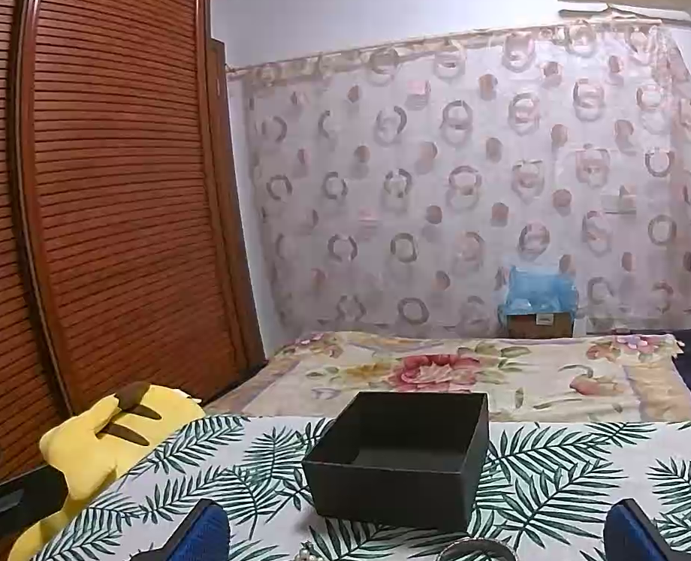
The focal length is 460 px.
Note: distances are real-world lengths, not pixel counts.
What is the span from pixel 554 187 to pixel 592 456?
6.219ft

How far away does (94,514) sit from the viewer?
0.389m

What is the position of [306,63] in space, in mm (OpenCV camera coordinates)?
(-241, -1162, 2272)

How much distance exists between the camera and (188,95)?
135.7cm

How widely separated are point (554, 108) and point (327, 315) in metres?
1.558

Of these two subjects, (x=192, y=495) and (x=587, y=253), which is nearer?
(x=192, y=495)

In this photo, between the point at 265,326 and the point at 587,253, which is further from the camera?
the point at 265,326

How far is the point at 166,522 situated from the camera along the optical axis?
365 millimetres

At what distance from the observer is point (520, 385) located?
45.01 inches

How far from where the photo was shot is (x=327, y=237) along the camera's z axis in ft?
7.855

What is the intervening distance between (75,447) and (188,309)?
2.368ft

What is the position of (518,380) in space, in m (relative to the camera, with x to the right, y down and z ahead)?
(0.470, 0.264, 1.177)

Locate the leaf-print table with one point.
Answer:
(686, 539)

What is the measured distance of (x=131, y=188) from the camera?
114.0 cm

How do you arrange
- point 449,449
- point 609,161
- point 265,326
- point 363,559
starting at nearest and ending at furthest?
point 363,559, point 449,449, point 609,161, point 265,326

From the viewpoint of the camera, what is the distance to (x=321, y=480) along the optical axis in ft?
1.085

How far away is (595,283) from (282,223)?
1.613 meters

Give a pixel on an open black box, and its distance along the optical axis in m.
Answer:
[401, 456], 0.411 m

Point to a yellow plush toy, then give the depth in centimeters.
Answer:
[112,441], 70.6 centimeters

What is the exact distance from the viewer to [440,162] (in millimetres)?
2144
